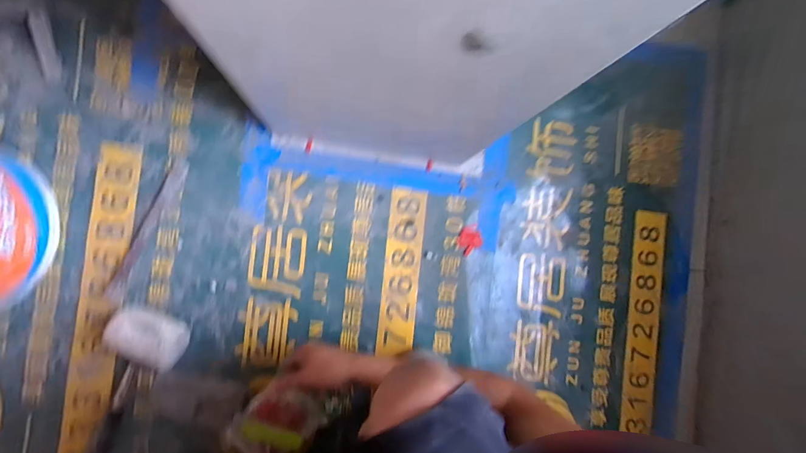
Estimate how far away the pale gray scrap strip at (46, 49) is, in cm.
59.6
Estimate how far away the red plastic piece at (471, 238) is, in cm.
68.9
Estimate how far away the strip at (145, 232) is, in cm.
61.9
